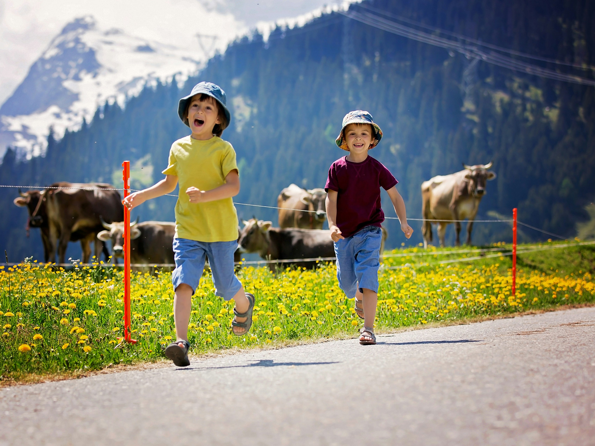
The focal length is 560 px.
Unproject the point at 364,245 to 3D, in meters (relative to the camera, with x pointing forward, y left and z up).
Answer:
(4.54, -0.54, -0.18)

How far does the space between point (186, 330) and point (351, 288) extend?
1.58 metres

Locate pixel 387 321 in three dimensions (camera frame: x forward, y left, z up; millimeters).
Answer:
(5587, -883, -968)

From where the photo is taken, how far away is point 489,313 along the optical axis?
664 centimetres

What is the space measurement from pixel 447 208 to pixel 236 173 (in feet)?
57.3

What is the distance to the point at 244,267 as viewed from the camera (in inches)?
367

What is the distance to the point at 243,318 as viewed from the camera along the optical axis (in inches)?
160

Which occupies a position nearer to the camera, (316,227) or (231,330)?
(231,330)

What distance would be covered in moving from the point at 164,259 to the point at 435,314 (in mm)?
7849

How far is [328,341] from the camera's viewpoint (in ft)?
15.0

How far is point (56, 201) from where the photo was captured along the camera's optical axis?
1402 cm

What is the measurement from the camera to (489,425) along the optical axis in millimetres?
2001

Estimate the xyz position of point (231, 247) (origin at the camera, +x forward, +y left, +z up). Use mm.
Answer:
(3864, 451, -167)

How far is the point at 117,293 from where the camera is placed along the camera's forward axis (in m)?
5.61

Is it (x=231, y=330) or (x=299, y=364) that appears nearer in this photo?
(x=299, y=364)

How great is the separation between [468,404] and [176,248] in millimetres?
2226

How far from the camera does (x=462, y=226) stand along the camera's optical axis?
25.0 meters

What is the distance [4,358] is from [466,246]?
13794 millimetres

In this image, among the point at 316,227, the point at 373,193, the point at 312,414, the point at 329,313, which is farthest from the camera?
the point at 316,227

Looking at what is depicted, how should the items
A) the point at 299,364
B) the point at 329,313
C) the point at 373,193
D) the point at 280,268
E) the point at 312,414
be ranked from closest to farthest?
the point at 312,414 → the point at 299,364 → the point at 373,193 → the point at 329,313 → the point at 280,268

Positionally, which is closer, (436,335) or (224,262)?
(224,262)

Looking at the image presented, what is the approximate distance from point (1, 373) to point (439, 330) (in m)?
3.61

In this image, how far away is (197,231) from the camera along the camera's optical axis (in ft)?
12.4
